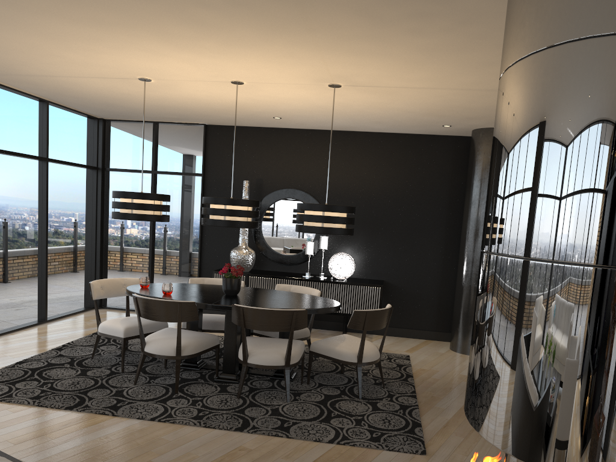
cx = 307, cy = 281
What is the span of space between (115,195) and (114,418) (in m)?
2.11

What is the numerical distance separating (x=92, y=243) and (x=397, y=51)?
5.58m

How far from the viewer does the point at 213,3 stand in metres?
3.05

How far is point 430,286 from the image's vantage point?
7182 millimetres

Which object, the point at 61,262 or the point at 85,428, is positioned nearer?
the point at 85,428

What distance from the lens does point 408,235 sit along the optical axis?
282 inches

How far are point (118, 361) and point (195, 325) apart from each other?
0.87 metres

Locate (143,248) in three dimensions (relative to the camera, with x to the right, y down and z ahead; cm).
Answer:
(-239, -49, 772)

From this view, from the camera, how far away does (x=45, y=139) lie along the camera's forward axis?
644 centimetres

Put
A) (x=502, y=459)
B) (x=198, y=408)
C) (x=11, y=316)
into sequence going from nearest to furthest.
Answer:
(x=502, y=459) < (x=198, y=408) < (x=11, y=316)

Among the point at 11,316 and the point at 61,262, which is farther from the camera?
the point at 61,262

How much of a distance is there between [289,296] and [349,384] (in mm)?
1033

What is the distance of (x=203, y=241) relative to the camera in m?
7.59

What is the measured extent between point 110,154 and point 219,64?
3927 mm

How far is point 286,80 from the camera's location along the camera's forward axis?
185 inches

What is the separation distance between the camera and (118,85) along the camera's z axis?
17.4 ft

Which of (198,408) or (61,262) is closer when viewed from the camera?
(198,408)

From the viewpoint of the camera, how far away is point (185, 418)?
3.93 meters

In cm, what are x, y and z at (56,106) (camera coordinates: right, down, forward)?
(-315, -219, 665)

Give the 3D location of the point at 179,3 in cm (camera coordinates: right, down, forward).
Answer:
(-75, -162, 309)

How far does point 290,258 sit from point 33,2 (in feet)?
15.2

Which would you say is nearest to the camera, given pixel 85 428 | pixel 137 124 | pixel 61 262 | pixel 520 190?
pixel 520 190

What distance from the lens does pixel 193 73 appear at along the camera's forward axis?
15.2 ft
